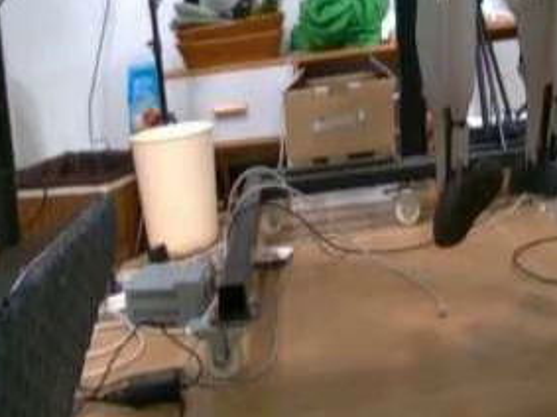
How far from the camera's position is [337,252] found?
1.729 metres

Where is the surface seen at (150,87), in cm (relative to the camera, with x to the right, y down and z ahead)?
(-47.2, -33.7, 241.4)

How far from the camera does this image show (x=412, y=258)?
161.8cm

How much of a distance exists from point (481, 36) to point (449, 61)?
1170 millimetres

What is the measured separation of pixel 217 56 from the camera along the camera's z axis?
2.265m

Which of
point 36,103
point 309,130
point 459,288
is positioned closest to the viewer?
point 459,288

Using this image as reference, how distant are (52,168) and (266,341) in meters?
1.167

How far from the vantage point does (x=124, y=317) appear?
4.977 ft

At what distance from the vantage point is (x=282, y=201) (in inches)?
76.54

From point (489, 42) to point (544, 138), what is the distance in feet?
3.241

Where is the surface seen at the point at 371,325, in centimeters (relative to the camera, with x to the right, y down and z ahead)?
(19.2, 18.1, 131.1)

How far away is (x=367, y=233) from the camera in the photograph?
1.828 meters

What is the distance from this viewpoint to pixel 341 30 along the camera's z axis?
7.221 feet

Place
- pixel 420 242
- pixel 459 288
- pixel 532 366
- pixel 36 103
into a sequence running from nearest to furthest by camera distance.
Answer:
pixel 532 366, pixel 459 288, pixel 420 242, pixel 36 103

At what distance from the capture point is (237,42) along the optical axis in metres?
2.251

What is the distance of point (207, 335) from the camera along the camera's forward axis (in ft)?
3.893

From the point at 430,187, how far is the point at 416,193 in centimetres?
5.0

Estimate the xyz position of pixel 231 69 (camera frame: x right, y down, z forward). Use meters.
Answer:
(-0.162, -0.364, 2.257)

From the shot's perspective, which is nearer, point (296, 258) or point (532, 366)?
point (532, 366)

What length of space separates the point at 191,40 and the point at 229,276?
1225mm

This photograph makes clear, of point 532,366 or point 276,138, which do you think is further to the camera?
point 276,138

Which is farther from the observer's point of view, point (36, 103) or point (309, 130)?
point (36, 103)

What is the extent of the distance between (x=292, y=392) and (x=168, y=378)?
231 mm
